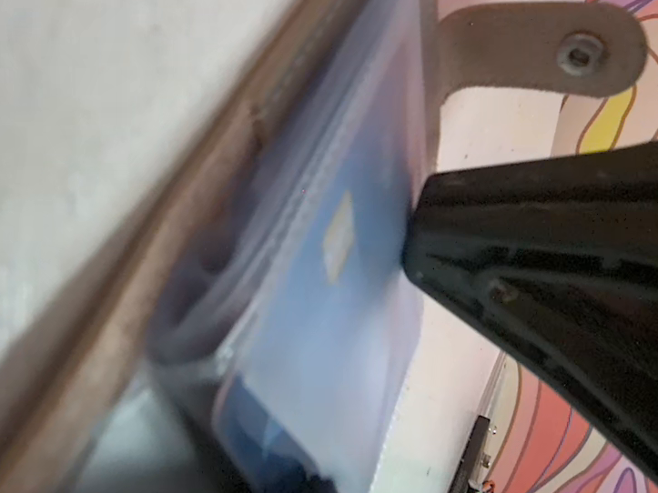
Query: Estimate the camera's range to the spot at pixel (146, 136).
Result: 5.6 centimeters
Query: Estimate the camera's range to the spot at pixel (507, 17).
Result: 11.6 centimeters
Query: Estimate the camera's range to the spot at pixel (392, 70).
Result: 9.1 centimeters
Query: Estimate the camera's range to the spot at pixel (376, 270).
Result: 10.3 centimeters
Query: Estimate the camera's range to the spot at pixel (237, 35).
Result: 6.4 centimeters
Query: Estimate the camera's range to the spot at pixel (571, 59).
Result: 11.2 centimeters
